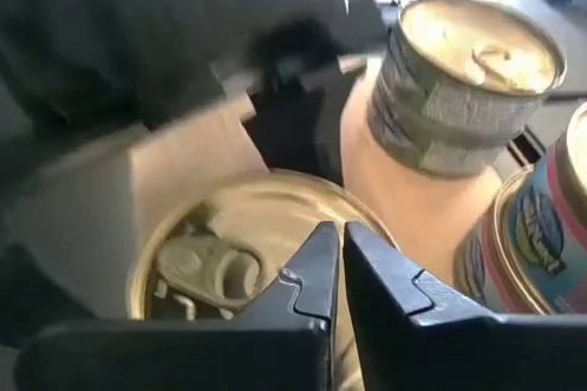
Judging by the image, how wide do you think the silver-lidded tin at (471, 72) is? Tell me briefly. Answer: For the silver-lidded tin at (471, 72), the width is 0.077 m.
depth from camera for the silver-lidded tin at (471, 72)
Tell me briefly. Answer: The distance between the lens and the silver-lidded tin at (471, 72) is 0.179 m.
